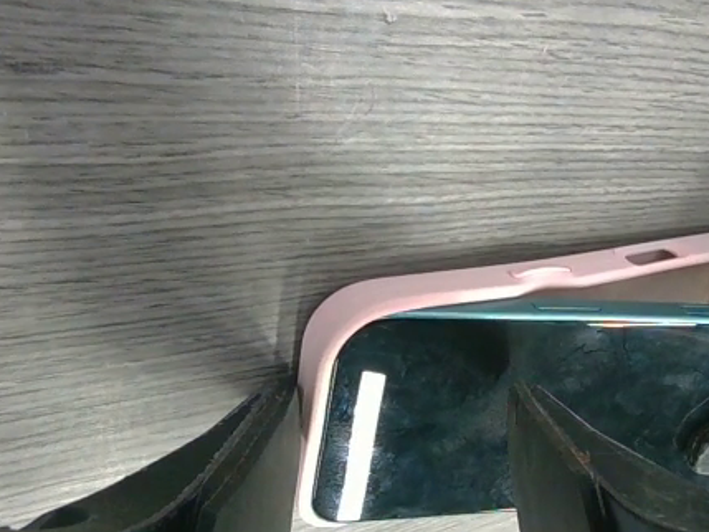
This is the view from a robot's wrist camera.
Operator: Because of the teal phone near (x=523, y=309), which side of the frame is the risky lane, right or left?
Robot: Right
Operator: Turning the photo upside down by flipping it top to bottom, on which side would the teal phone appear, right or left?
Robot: Right
